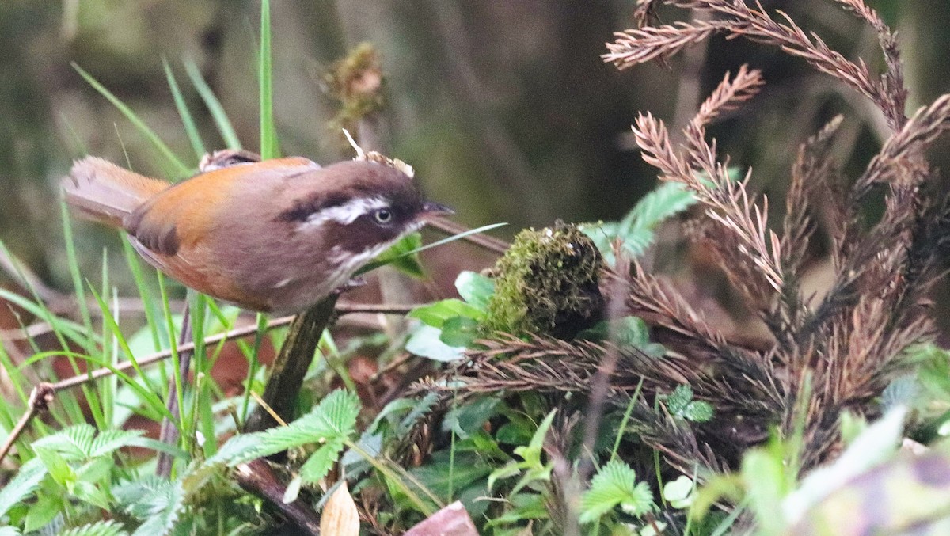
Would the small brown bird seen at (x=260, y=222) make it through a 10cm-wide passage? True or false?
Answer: true
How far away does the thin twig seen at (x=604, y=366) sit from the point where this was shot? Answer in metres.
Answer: 0.272
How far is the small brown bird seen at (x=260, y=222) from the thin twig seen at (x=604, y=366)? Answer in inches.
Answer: 4.6
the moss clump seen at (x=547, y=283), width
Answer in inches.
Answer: 1.3
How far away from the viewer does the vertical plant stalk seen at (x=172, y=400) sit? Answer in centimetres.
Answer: 34.7
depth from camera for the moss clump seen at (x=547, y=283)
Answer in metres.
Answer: 0.284
